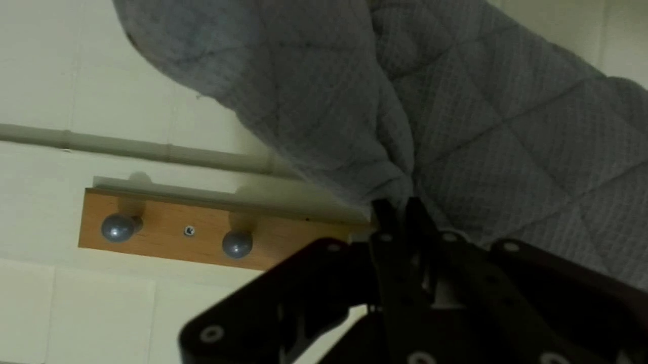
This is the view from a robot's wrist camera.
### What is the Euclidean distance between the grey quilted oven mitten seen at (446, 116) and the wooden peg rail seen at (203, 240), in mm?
About 186 mm.

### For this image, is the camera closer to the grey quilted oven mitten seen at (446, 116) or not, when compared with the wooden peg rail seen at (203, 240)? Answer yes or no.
Yes.

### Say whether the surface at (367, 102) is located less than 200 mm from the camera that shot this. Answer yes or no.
Yes.

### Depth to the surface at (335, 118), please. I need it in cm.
15.2 cm.

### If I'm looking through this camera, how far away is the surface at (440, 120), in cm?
About 18.6 cm from the camera.

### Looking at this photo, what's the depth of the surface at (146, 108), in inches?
Approximately 11.5 in.

